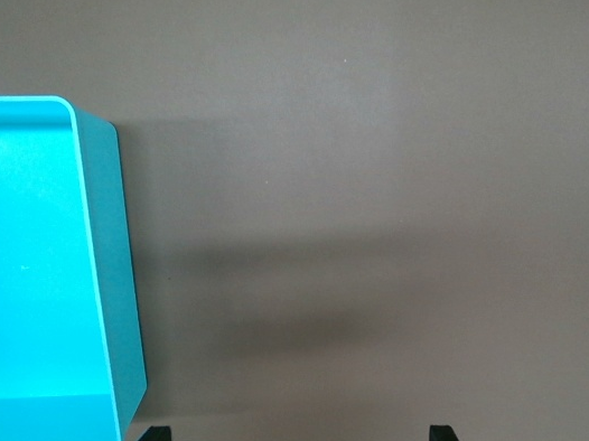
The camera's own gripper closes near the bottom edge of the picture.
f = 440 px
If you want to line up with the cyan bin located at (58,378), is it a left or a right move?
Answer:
left
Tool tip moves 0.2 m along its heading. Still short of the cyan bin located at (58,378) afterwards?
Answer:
yes
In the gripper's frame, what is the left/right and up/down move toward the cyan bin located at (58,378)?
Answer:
left 0.300 m, then down 0.092 m
